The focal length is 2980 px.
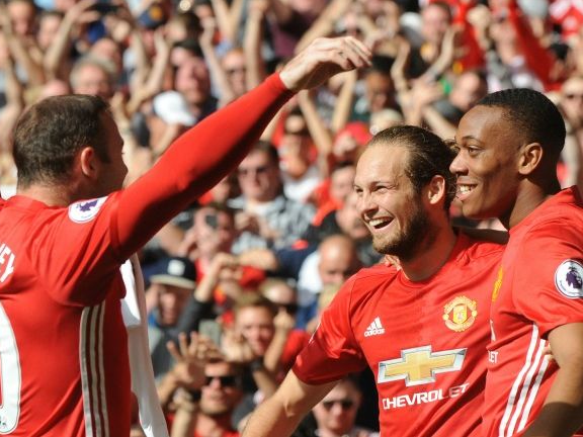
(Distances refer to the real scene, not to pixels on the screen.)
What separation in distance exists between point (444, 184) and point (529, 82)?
535 inches

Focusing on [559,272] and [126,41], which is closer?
[559,272]

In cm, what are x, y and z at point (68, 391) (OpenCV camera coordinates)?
(-68, 53, 904)

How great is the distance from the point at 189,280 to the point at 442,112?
10.2 ft

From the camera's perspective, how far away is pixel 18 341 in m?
9.07

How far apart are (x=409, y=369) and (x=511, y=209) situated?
2.97 ft

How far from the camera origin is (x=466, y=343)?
9.69m

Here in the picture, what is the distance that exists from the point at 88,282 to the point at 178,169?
676mm

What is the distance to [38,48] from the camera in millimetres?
25852

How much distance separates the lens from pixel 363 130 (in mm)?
22132

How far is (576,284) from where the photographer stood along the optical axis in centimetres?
804

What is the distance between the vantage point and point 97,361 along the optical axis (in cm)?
908

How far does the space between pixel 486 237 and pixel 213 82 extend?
14417 mm

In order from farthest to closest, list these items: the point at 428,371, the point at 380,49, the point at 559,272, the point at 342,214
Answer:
the point at 380,49 → the point at 342,214 → the point at 428,371 → the point at 559,272

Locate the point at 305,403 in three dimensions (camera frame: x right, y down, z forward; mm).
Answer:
(49, 665, 10728)

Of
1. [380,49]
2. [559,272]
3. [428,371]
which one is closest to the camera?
[559,272]

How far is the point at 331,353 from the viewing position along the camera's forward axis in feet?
34.3

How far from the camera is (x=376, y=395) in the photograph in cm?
1662

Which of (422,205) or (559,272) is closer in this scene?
(559,272)

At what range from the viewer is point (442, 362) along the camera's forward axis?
976 centimetres

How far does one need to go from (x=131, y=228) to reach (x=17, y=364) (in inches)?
35.0

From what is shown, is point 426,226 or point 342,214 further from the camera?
point 342,214

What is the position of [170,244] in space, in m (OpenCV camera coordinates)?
(-0.84, 0.18, 20.59)
